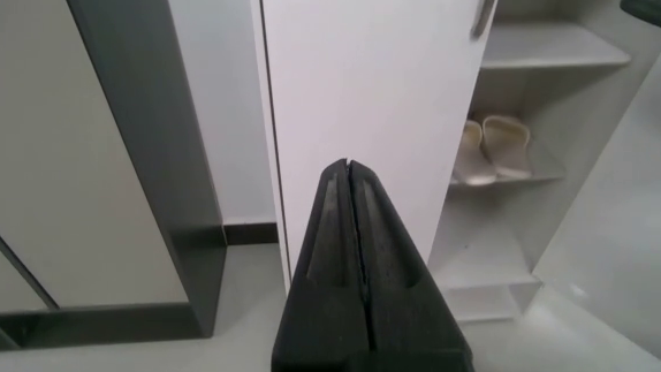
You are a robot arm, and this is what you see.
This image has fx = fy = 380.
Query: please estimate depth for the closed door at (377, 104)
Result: 0.44 m.
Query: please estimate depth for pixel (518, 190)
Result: 0.77 m.
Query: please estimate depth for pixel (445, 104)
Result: 0.45 m.
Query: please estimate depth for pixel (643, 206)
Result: 0.53 m.
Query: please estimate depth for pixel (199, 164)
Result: 0.74 m.
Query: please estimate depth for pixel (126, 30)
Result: 0.45 m.
